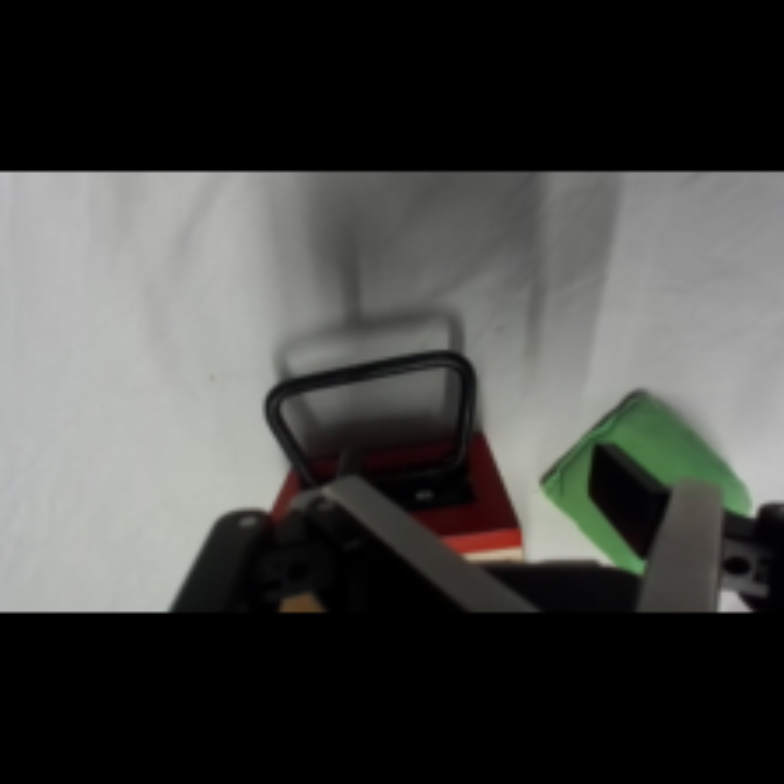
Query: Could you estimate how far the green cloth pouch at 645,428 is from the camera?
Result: 9.3 inches.
